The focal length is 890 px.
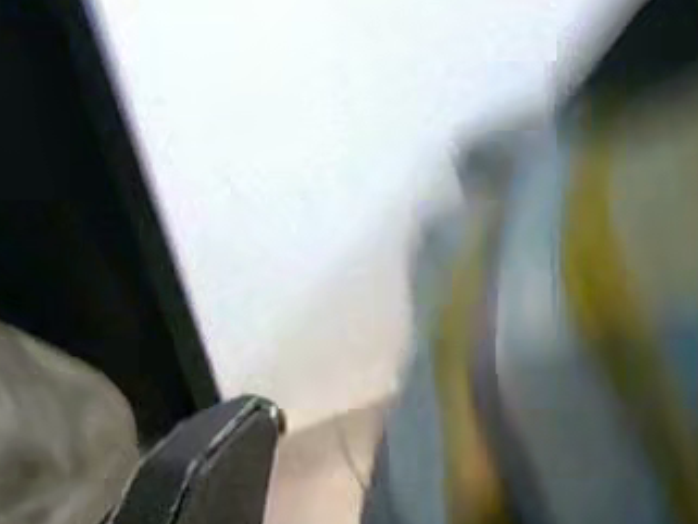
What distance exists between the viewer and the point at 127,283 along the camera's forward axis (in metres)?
1.033

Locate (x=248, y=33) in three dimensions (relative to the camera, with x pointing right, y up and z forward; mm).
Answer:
(-98, 228, 919)

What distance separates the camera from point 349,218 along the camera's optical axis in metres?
1.042

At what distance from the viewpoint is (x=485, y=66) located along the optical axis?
40.05 inches

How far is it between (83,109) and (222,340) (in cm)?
29.7

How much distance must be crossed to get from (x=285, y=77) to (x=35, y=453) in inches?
17.18

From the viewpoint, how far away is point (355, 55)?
3.147ft

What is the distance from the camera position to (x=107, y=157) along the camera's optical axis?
931 millimetres

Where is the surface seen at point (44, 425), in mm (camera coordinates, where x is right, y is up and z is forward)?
(-260, -141, 804)

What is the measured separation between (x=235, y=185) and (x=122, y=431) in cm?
28.0

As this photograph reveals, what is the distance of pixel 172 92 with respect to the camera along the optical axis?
921 millimetres

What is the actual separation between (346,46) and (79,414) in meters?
0.453

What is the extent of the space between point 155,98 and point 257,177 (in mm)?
131

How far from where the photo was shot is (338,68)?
3.150ft

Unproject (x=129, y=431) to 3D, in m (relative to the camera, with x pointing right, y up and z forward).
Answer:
(-0.210, -0.164, 0.888)

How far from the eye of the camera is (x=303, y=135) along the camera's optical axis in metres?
0.979

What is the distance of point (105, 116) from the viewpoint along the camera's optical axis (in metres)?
0.907
